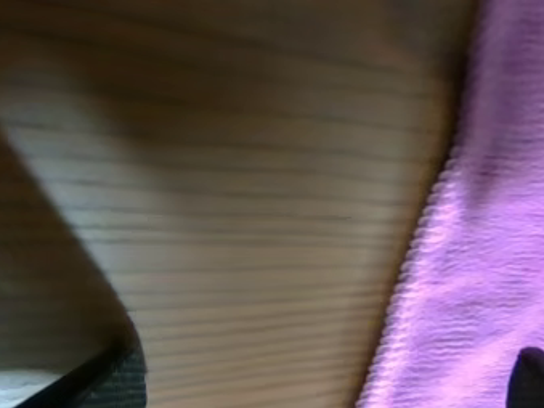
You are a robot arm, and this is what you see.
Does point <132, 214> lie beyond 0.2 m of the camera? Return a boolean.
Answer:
false
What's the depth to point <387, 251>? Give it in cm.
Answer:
around 11 cm
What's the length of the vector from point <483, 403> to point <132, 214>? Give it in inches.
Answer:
around 5 in
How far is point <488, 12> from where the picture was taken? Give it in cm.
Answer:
around 9 cm
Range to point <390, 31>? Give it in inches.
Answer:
around 3 in
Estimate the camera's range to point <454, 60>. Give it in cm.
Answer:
around 9 cm
